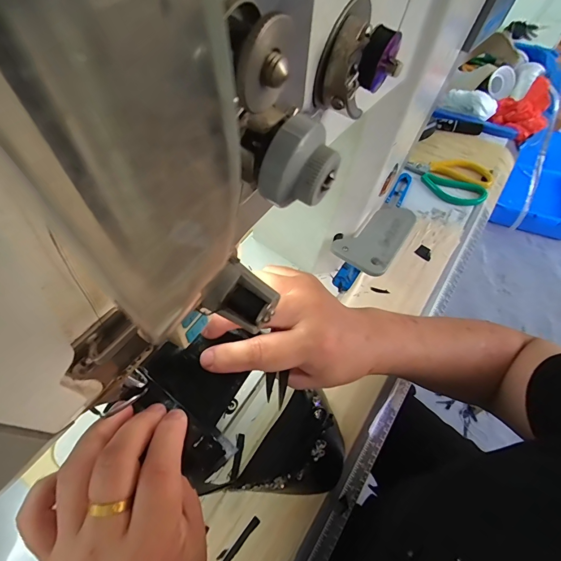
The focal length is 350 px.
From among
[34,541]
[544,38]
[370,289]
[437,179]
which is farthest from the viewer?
[544,38]

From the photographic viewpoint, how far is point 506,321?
133.7 centimetres

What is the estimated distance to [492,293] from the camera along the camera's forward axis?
1373 mm

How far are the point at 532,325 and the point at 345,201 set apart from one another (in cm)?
132.4

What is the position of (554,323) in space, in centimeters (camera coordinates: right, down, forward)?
(102.9, 16.1, 130.3)

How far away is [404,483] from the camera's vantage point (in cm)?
58.3

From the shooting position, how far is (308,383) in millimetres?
234

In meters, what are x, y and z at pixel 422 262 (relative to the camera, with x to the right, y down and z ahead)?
(0.210, -0.026, 0.513)

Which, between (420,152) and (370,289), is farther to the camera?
(420,152)

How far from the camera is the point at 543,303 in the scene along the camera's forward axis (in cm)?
132.8

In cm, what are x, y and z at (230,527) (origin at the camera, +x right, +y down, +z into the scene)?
(-5.0, 24.5, 34.5)

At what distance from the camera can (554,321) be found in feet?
4.29

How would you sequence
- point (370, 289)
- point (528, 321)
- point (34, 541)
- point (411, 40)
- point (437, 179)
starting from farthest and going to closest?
point (528, 321) > point (437, 179) > point (370, 289) > point (411, 40) > point (34, 541)

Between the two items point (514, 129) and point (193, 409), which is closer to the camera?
point (193, 409)

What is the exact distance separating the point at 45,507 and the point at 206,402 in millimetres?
94

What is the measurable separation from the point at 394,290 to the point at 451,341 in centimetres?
19.0

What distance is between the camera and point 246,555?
333mm

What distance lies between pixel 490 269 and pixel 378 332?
55.05 inches

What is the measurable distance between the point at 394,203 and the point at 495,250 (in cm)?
112.5

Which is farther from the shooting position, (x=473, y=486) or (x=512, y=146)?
(x=512, y=146)

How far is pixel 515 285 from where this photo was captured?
1361 mm

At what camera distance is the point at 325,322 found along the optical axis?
22.0 cm

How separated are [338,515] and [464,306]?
121.9 centimetres
